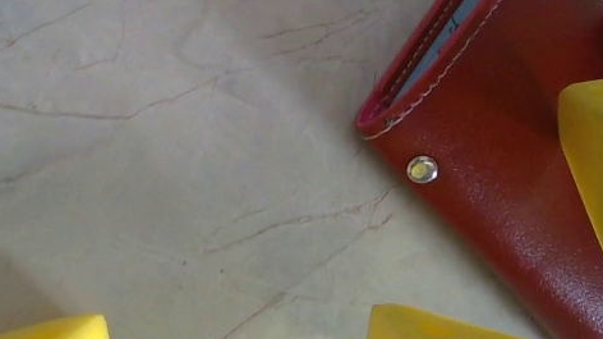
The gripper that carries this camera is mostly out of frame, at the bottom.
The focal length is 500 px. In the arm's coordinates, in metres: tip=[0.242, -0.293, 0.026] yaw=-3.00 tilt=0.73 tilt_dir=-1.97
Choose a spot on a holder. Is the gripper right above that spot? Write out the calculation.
Holder: at (509, 128)
Spot straight below the gripper: (212, 321)
Gap right in the picture ≈ 0.069 m
Gap up in the picture ≈ 0.042 m
Picture right, in the arm's axes = (cos(yaw), sin(yaw)) = (cos(-3.00), sin(-3.00)) = (-0.990, -0.141)
Picture up, in the arm's axes = (-sin(yaw), cos(yaw)) = (0.141, -0.990)
Move = gap right · picture right + gap up · picture up = 0.069 · (-0.990, -0.141) + 0.042 · (0.141, -0.990) = (-0.062, -0.051) m
Target = tip + move = (0.242, -0.293) + (-0.062, -0.051) = (0.180, -0.344) m
Length of the move = √((-0.062)² + (-0.051)²) = 0.080 m
Lined up (within 0.02 m)? 0.080 ≥ 0.02, so no
